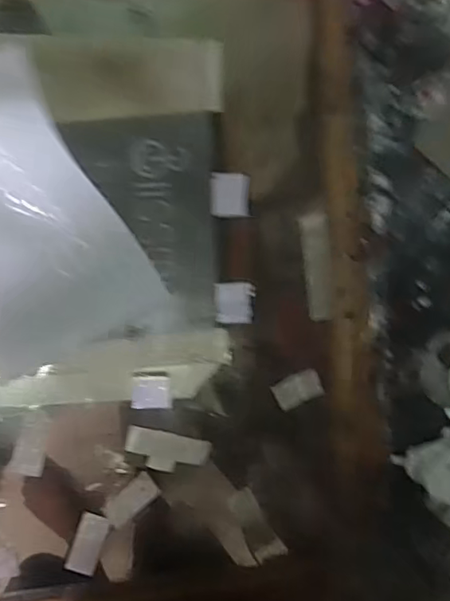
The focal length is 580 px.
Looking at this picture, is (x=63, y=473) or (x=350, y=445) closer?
(x=63, y=473)

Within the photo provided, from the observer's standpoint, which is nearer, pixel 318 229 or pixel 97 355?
pixel 97 355

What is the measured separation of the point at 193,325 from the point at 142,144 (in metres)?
0.17

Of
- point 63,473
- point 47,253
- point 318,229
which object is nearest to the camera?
point 47,253

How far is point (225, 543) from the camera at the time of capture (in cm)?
53.6

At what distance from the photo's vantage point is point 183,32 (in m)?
0.56

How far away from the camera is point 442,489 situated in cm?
56.3

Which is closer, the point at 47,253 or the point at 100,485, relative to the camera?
the point at 47,253

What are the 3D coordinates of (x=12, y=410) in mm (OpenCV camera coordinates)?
(-193, 99, 501)

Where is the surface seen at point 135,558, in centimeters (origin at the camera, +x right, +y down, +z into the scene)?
(-8.4, 24.4, 52.3)

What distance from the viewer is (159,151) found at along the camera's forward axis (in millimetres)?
538

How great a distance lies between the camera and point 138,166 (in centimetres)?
53.6

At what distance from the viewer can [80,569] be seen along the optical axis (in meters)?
0.52

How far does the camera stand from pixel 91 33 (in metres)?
0.54

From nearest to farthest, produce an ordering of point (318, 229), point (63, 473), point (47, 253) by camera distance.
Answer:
1. point (47, 253)
2. point (63, 473)
3. point (318, 229)

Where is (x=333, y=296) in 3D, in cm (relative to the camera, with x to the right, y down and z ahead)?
(10.4, -0.3, 57.6)

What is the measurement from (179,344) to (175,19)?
30.6 cm

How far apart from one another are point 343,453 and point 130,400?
222mm

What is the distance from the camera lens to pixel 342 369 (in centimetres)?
58.0

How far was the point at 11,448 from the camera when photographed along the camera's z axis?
1.651ft

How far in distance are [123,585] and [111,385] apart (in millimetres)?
191

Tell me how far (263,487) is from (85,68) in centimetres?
43.3

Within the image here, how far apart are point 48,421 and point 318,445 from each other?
267 millimetres
